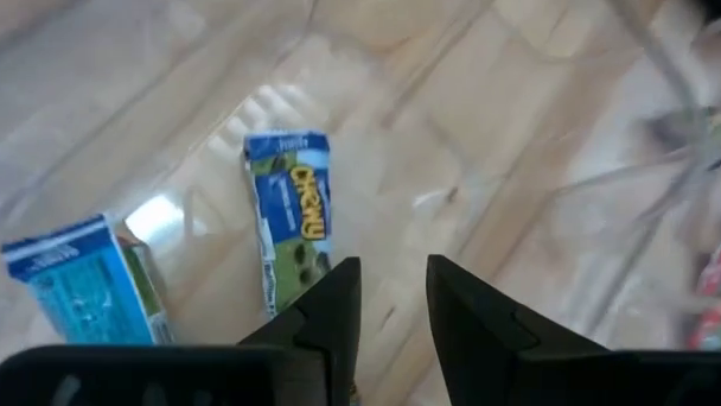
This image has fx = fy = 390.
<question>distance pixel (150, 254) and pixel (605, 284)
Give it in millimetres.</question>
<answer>About 268mm</answer>
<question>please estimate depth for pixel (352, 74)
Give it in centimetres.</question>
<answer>About 20.6cm</answer>
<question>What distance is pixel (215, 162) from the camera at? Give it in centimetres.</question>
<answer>About 17.5cm</answer>
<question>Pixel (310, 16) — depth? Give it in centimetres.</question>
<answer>About 20.2cm</answer>
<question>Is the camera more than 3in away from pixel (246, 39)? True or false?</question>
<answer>True</answer>
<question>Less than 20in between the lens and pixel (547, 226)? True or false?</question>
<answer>True</answer>
